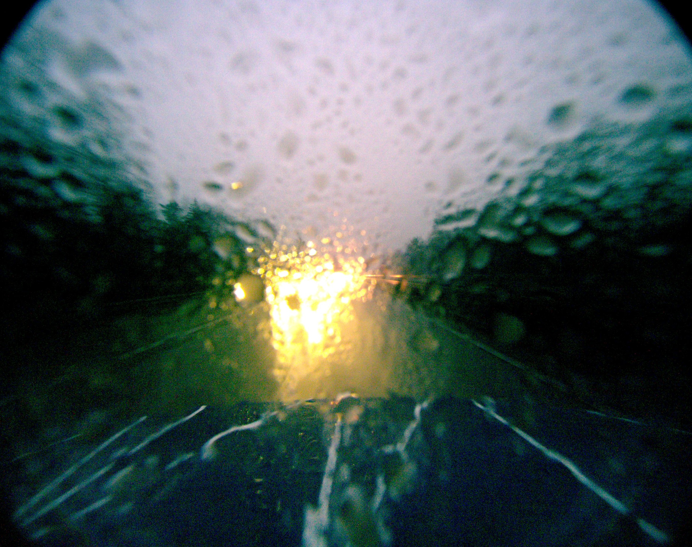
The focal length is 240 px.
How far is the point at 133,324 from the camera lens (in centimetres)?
960

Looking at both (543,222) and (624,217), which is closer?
(624,217)

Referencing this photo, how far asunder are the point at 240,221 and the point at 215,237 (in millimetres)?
5242

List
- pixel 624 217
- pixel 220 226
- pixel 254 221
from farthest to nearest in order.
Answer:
pixel 254 221, pixel 220 226, pixel 624 217

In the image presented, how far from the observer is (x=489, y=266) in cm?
5000

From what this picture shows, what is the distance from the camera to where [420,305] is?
37.7 ft

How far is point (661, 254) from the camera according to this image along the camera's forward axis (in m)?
22.6

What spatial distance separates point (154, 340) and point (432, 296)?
1162cm

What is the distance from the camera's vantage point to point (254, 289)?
2807cm

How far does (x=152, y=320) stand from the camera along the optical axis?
10445 mm

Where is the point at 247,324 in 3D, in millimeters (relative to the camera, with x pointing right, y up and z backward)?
(-3604, -1736, -8771)

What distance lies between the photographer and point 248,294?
2273cm

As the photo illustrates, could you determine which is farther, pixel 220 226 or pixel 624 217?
pixel 220 226

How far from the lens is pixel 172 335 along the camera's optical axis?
24.4ft

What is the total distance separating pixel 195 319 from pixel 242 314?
6.09 ft

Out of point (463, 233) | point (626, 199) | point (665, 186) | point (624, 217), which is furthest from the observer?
point (463, 233)

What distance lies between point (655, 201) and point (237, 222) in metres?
55.0

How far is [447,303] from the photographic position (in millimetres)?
11554

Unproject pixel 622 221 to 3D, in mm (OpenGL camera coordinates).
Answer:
(30518, 6023, -26946)

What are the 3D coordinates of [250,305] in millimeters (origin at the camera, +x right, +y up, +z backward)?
(-5680, -1745, -14312)

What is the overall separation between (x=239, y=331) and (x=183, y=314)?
625cm

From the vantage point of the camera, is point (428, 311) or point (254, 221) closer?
point (428, 311)

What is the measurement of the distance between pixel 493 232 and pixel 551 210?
17.3 m
